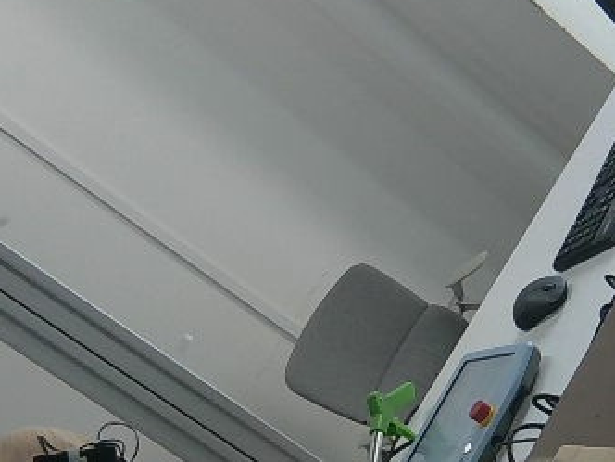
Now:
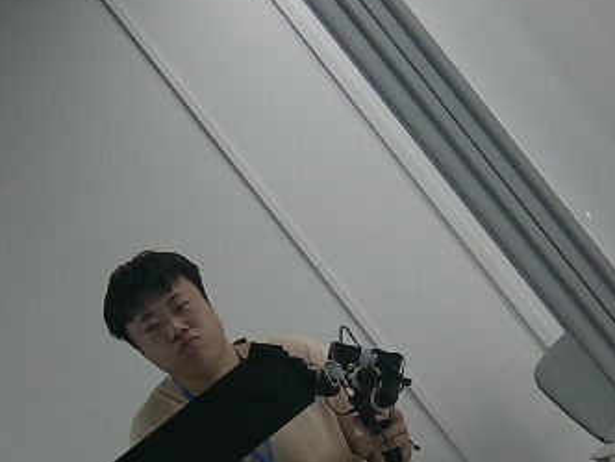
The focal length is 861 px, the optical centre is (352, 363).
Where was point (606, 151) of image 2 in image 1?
[298, 131]
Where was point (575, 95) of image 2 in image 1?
[251, 84]
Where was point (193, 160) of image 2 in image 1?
out of view
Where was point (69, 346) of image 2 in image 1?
out of view
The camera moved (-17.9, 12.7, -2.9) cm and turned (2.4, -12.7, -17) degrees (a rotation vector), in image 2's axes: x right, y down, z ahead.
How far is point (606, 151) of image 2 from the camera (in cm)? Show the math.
Match in image 1: (298, 131)
Lens distortion: small
Without the rotation = (298, 131) rotated by (-2.4, 12.7, 17) degrees = (553, 188)
Parallax in x = 553 − 606 = -53 px
Pixels from centre = 553 − 352 = 201 px
Depth = (focal length × move right − pixels from centre × move ahead) ÷ parallax = (861 × (-17.9) − 201 × (-2.9)) ÷ (-53) = (-15411.9 − (-582.9)) ÷ (-53) = -14829 ÷ (-53) = 279.8 cm
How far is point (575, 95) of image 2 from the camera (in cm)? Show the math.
Match in image 1: (251, 84)
Lens distortion: small
Without the rotation = (251, 84) rotated by (-2.4, 12.7, 17) degrees = (521, 132)
Parallax in x = 521 − 575 = -54 px
Pixels from centre = 521 − 352 = 169 px
Depth = (focal length × move right − pixels from centre × move ahead) ÷ parallax = (861 × (-17.9) − 169 × (-2.9)) ÷ (-54) = (-15411.9 − (-490.1)) ÷ (-54) = -14921.8 ÷ (-54) = 276.3 cm
